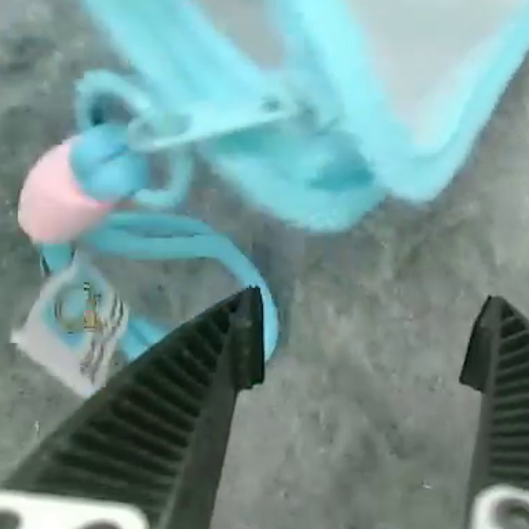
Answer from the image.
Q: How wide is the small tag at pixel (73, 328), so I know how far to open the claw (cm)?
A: About 2.8cm.
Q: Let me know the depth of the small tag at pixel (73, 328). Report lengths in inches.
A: 7.2in from the camera.
